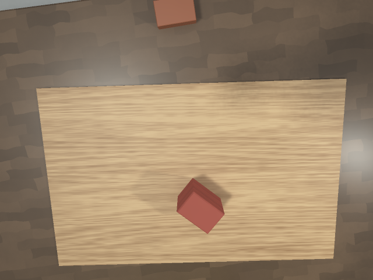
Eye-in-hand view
**farther from camera: the block seen at (200, 206) than the spot at (12, 271)? Write 1 for yes and 0 for no.**
0

**how far is it the spot at (327, 156) to the block seen at (200, 206)**
Approximately 19.3 cm.

**Please tell me the depth of the spot at (227, 271) as seen from the camera.**
Approximately 48.4 cm.

**Camera distance of the spot at (327, 156)?**
Approximately 44.3 cm.

**For the log: distance between the spot at (12, 271) and the spot at (227, 271)?**
Approximately 32.8 cm.

**I'd like the distance from the camera to the spot at (236, 177).**
Approximately 45.0 cm.

**What distance separates the spot at (80, 0) from the camera?**
Approximately 40.5 cm.

